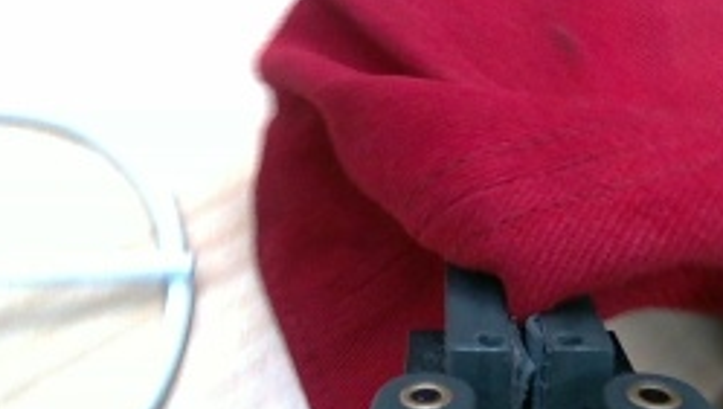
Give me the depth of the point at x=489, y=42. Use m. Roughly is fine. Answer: 0.12 m, roughly.
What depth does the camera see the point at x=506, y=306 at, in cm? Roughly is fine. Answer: 9 cm.
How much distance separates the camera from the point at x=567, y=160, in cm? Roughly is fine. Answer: I'd estimate 9 cm.
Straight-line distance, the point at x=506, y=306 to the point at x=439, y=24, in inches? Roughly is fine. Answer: I'd say 2 in.
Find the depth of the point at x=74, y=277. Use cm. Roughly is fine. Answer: Approximately 16 cm.
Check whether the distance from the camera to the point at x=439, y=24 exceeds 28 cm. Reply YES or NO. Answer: NO
